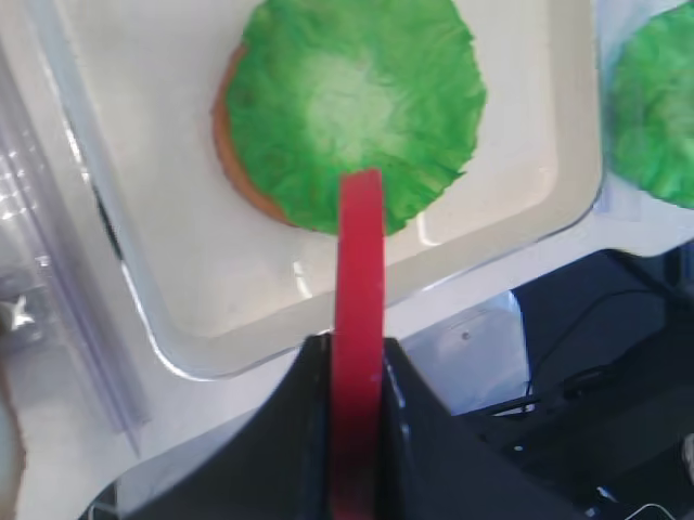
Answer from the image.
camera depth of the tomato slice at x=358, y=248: 3.5 inches
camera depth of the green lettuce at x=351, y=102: 9.1 inches
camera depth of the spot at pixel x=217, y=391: 10.1 inches
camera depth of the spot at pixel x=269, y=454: 2.9 inches
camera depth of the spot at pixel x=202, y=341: 9.7 inches
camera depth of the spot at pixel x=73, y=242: 8.5 inches
